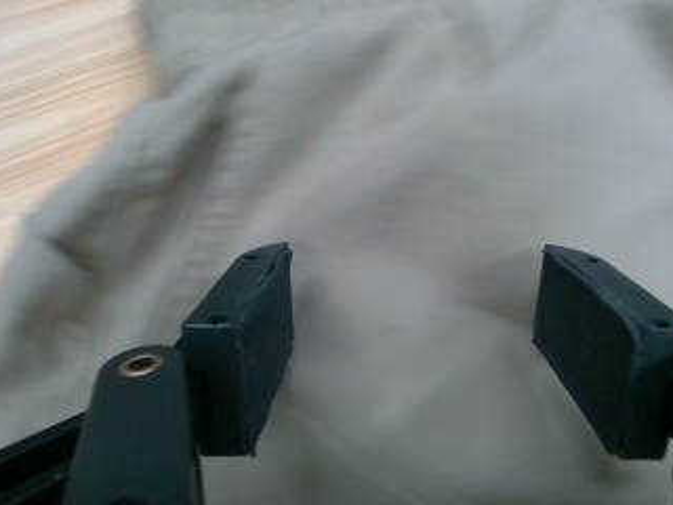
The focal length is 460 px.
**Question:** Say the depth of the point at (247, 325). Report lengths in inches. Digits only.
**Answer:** 2.9

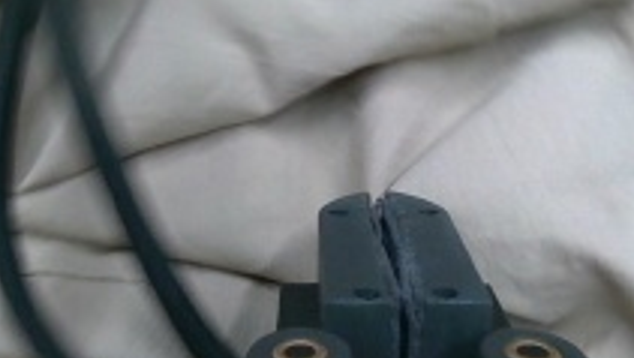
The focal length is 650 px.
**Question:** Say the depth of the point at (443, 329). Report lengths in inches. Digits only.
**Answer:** 3.2

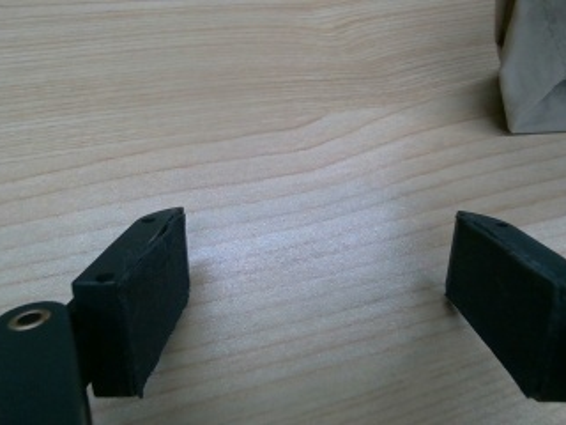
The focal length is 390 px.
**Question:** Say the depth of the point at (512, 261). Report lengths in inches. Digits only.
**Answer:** 3.1

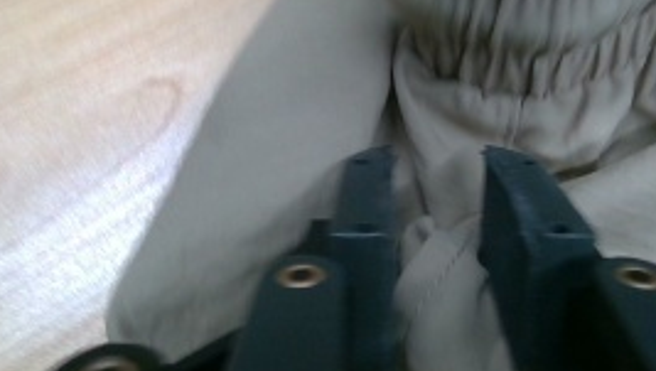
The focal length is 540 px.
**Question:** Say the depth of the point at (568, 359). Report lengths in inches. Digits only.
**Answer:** 2.9

